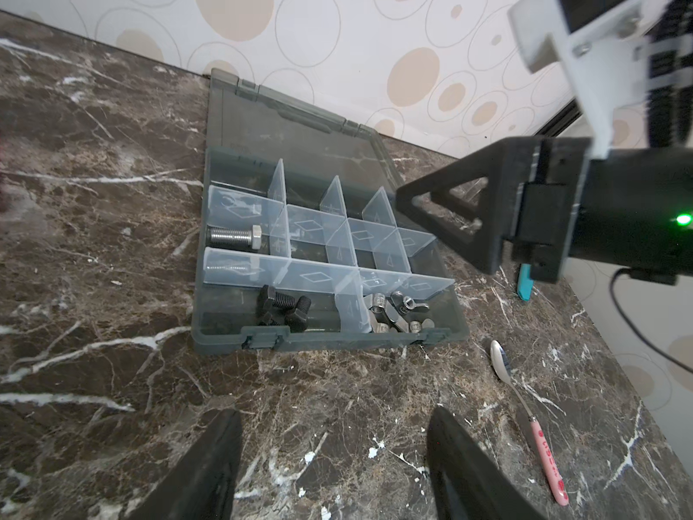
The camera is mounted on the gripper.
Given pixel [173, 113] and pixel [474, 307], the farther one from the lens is pixel [474, 307].
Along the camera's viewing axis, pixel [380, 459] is 10.8 inches out.
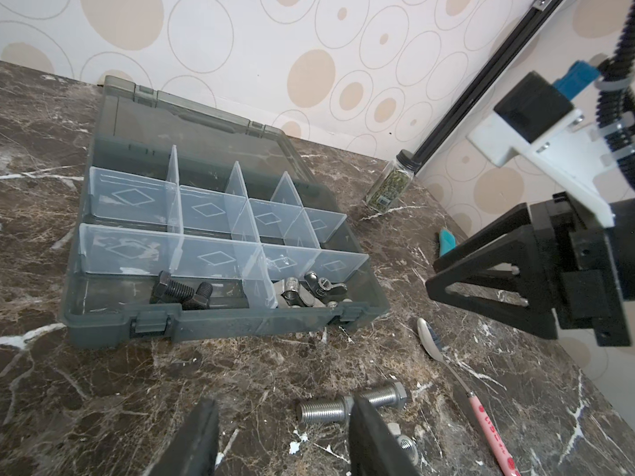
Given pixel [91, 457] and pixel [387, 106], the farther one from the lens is pixel [387, 106].
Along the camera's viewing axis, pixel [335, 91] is 25.6 inches out.
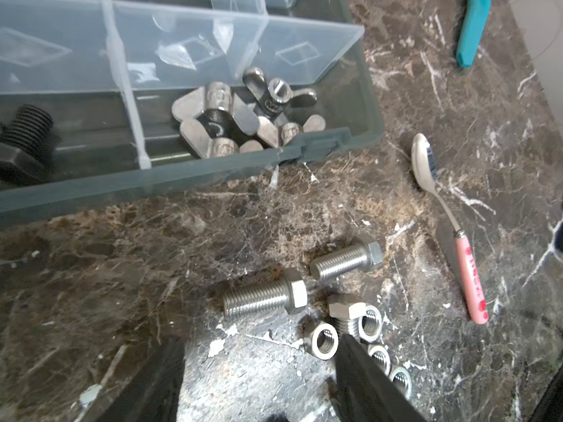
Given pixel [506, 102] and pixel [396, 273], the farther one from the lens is pixel [506, 102].
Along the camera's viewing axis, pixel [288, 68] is 6.8 inches out.
